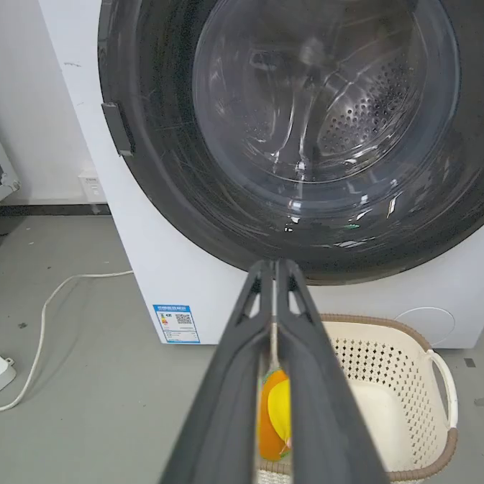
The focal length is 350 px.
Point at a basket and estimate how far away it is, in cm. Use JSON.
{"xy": [387, 358], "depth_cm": 58.8}
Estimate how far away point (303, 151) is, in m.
0.48
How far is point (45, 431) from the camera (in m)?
0.61
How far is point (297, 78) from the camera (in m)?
0.42
